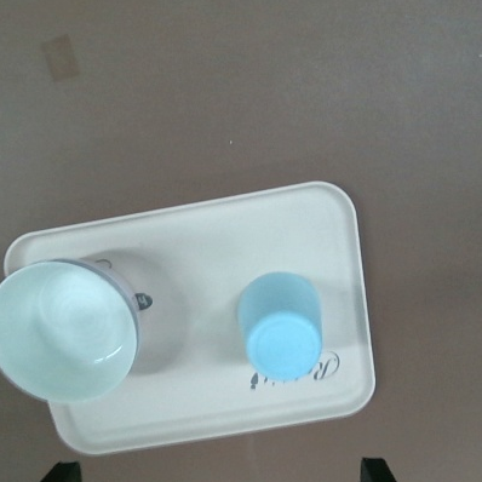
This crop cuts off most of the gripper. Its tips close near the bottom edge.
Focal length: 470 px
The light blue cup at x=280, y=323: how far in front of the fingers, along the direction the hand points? 17 centimetres
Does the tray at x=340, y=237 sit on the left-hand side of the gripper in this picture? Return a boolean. False
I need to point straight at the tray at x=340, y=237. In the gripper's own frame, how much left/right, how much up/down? Right by 9 centimetres, up by 9 centimetres
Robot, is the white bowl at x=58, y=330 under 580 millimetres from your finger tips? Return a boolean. True
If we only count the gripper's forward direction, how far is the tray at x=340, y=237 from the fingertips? 25 centimetres
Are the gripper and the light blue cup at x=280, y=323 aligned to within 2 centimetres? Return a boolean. False
